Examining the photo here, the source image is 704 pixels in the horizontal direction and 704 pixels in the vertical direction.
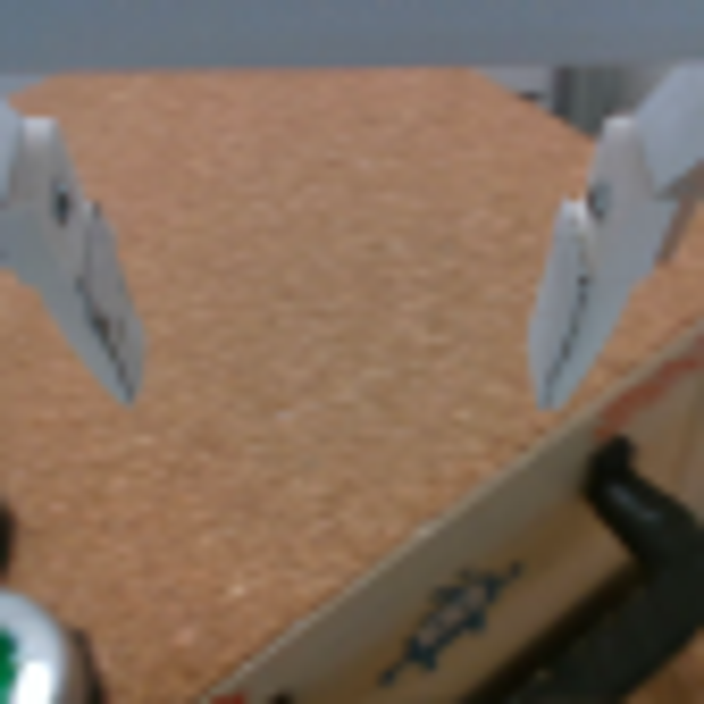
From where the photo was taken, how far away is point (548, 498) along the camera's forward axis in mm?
396

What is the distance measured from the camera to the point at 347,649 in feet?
1.19

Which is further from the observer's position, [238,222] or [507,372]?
[238,222]

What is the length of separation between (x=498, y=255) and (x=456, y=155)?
8.1cm

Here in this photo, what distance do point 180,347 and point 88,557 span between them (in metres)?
0.11

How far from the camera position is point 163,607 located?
1.073 feet

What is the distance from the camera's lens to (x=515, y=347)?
38.5 cm

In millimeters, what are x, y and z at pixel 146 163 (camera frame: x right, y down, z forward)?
(-121, -107, 498)

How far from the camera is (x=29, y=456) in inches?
14.87

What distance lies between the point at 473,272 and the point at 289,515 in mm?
149

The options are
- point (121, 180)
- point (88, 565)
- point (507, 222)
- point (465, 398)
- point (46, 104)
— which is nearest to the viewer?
point (88, 565)

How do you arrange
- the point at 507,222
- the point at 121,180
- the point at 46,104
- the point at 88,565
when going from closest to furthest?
the point at 88,565, the point at 507,222, the point at 121,180, the point at 46,104

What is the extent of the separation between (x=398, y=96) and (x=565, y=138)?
103mm

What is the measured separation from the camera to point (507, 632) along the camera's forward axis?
47.1 centimetres

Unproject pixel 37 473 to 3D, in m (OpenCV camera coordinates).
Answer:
(-0.135, 0.051, 0.372)

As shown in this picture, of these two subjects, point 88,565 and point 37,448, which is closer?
point 88,565

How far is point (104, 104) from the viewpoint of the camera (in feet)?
1.77

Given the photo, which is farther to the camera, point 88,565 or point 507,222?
point 507,222

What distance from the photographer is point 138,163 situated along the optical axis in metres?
0.50

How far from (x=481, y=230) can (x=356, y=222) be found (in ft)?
0.21

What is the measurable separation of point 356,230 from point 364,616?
19.1 centimetres

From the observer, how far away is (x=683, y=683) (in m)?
0.49

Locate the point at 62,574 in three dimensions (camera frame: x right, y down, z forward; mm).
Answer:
(-114, 85, 340)
